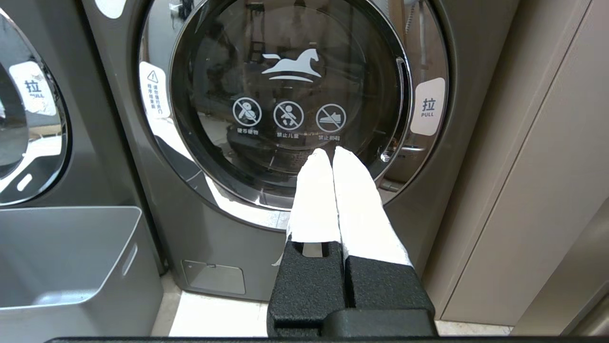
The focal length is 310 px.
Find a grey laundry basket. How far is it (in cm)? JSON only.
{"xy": [81, 289], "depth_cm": 86.4}
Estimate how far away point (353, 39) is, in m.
0.48
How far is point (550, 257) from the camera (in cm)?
64.1
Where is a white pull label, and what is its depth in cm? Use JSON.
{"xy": [430, 91], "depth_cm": 50.3}
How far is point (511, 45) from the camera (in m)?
0.49
